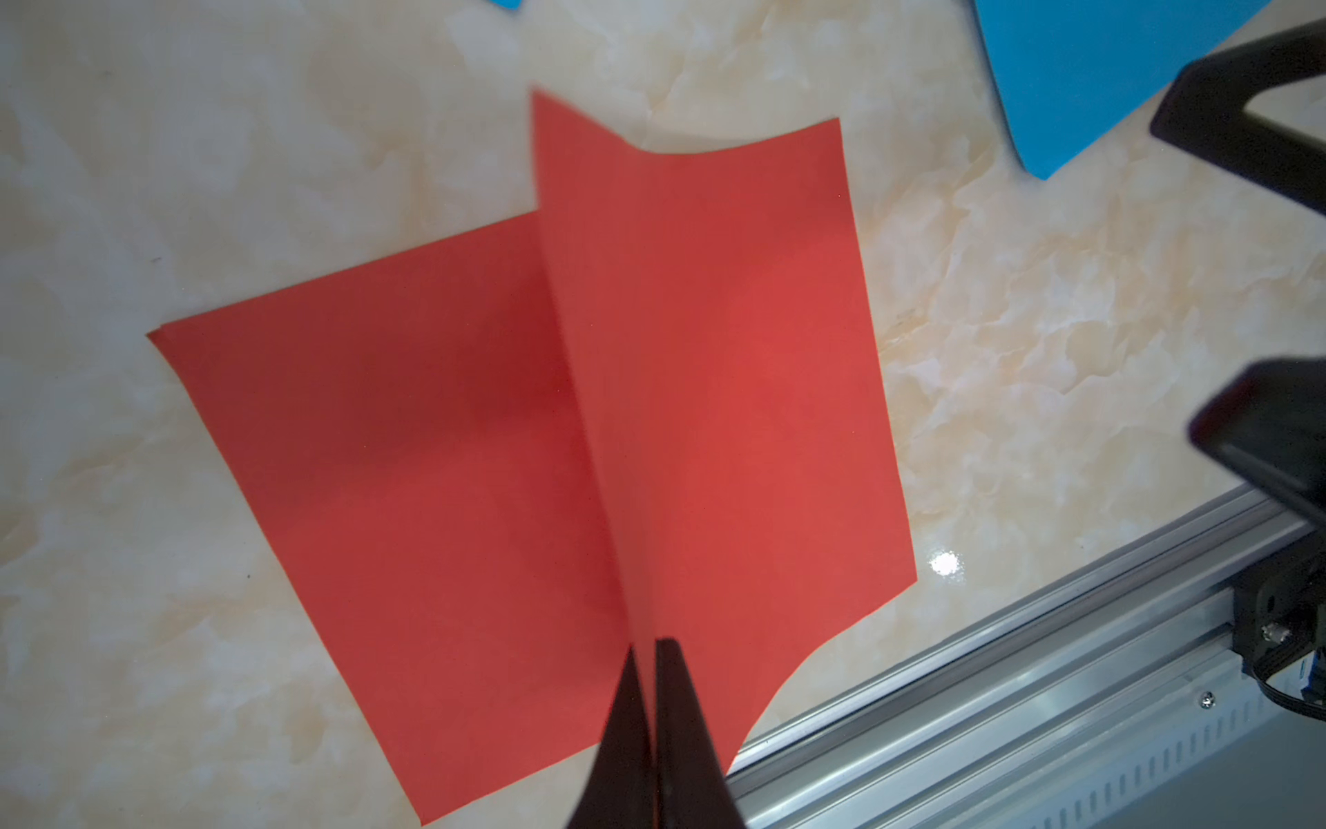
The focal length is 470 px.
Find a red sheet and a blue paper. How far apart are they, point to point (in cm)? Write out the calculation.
Red sheet: pixel (380, 387), depth ~ 15.2 cm
Blue paper: pixel (1079, 59), depth ~ 18.4 cm
Gap across the image ~ 28.7 cm
Depth gap = 18.4 - 15.2 = 3.2 cm
Distance = sqrt(gap across the image**2 + depth gap**2) = sqrt(28.7**2 + 3.2**2) = 28.9 cm
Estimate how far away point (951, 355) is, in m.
0.198
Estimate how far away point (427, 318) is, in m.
0.151
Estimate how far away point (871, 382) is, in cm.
19.2
